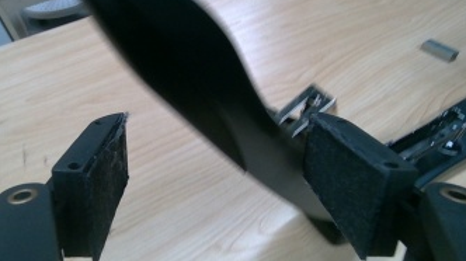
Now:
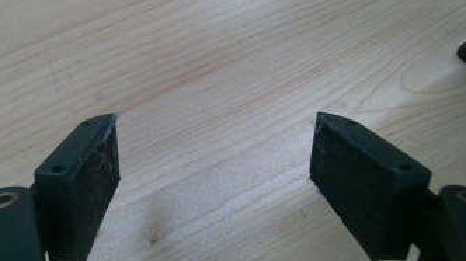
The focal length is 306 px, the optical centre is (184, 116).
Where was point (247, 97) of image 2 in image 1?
[159, 243]
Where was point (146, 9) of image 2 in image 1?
hidden
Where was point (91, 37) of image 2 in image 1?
hidden
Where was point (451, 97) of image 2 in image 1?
[290, 237]
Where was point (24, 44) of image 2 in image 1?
hidden
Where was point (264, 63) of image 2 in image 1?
[173, 215]
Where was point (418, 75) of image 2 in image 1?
[272, 220]
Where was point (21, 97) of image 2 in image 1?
hidden
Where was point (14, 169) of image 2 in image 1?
out of view
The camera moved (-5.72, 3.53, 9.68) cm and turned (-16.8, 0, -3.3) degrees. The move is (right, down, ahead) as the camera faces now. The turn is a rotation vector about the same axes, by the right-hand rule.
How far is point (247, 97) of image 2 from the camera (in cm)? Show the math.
In image 1: (159, 243)
Lens distortion: small
Without the rotation = (159, 243) rotated by (16.8, 0, 3.3) degrees = (157, 145)
Disparity in x = 157 - 247 = -90 px
Pixels from centre = 157 - 184 = -27 px
Depth = (focal length × move right - pixels from centre × move ahead) / disparity = (306 × (-5.72) - (-27) × 9.68) / (-90) = (-1750.32 - (-261.36)) / (-90) = -1488.96 / (-90) = 16.5 cm
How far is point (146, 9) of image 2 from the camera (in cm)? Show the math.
In image 1: hidden, so can't triangulate
Depth ≈ 20.1 cm
